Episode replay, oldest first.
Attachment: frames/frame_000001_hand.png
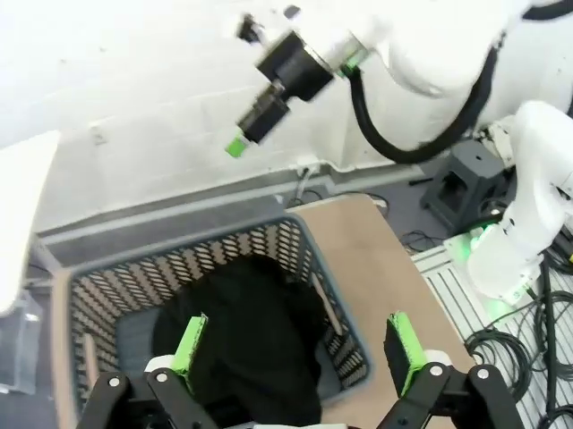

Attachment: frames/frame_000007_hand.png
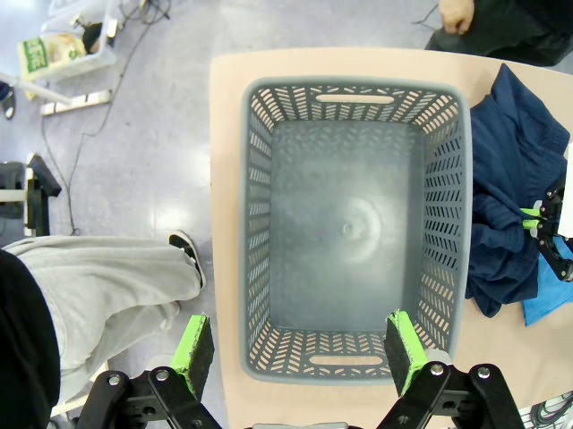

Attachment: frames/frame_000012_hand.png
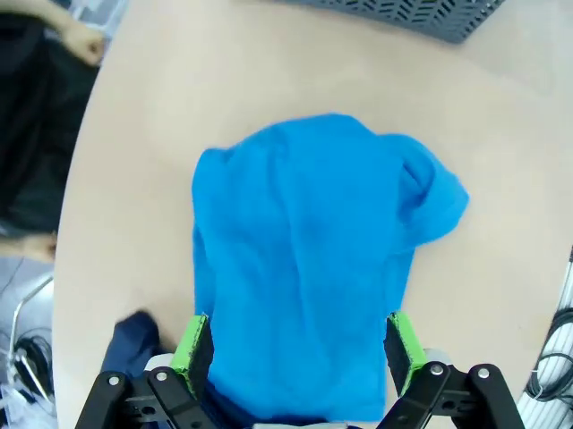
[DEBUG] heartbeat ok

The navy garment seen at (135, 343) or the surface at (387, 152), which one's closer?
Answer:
The surface at (387, 152).
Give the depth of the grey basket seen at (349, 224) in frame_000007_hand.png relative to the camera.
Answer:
407 mm.
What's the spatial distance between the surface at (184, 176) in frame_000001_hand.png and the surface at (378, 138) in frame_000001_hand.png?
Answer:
1403 mm.
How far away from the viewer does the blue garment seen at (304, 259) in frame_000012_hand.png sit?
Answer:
247 mm.
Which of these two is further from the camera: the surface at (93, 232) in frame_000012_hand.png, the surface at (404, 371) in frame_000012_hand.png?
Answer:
The surface at (93, 232) in frame_000012_hand.png.
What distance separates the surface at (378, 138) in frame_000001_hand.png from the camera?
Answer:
399 mm.
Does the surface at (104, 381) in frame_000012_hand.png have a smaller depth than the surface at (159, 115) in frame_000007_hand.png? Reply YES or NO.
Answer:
YES.
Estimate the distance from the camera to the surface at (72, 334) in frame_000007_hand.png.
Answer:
461 mm.
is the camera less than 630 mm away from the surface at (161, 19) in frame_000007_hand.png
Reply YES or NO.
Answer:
NO.
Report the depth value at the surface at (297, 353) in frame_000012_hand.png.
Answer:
262 mm.
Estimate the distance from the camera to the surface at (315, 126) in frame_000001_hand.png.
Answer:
1658 mm.
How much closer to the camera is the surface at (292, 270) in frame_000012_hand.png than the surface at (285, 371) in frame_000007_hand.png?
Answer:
63 mm.
